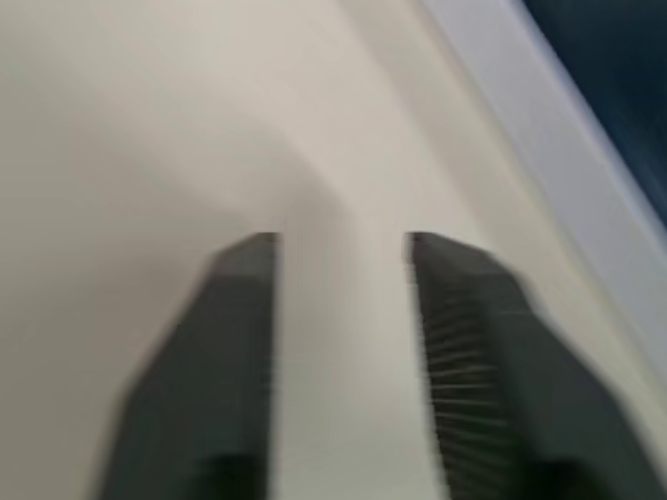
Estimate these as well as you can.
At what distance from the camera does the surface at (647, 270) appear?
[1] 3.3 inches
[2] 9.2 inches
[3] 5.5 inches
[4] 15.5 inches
3

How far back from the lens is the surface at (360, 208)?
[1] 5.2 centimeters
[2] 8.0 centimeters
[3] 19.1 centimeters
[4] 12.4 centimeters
4

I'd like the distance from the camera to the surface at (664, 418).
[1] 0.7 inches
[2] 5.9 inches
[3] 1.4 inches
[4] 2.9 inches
2

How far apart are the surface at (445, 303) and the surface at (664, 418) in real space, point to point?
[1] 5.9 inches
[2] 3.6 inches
2

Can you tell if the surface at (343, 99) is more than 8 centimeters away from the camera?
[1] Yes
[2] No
1

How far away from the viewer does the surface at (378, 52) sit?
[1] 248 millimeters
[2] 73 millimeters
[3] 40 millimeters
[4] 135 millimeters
4

